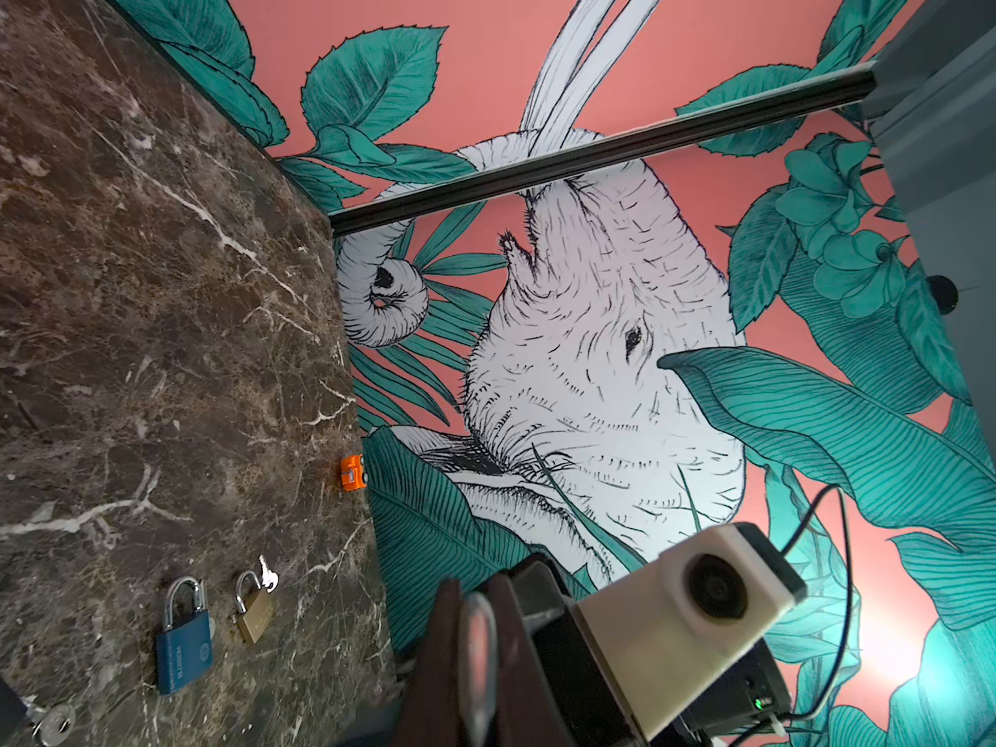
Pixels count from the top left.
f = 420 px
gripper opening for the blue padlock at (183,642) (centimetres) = 3.5
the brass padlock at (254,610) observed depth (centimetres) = 35.8
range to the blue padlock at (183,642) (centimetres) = 28.1
